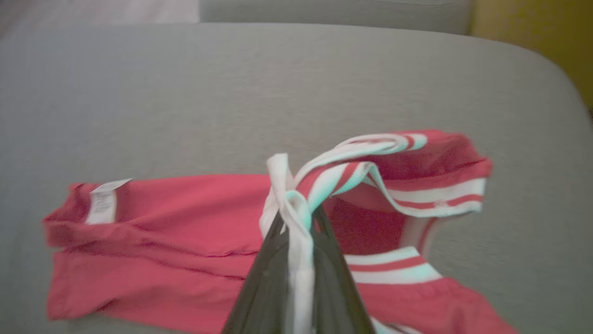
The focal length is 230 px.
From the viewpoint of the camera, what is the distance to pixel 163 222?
0.225 m

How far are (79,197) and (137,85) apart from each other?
174 mm

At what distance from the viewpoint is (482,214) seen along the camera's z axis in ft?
0.722

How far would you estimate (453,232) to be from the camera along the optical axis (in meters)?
0.216

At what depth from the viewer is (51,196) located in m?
0.269

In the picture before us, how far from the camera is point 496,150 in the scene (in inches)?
9.54

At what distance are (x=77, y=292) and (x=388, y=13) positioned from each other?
23.97 inches

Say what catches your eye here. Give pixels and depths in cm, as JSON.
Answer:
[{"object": "garment", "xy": [176, 232], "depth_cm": 22.6}]

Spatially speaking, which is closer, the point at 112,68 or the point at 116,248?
the point at 116,248

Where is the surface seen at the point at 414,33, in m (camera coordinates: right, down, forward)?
(0.168, -0.217, 0.319)

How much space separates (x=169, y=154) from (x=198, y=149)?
0.115ft

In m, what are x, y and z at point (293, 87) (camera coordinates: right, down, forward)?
(-0.004, -0.124, 0.287)

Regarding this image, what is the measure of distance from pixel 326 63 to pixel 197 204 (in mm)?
239

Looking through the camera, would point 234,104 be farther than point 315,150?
Yes

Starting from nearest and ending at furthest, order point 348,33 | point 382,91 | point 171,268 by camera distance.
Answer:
point 171,268 → point 382,91 → point 348,33

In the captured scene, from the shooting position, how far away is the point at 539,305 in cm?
19.2

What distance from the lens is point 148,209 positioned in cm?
23.5

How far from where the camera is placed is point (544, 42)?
346mm
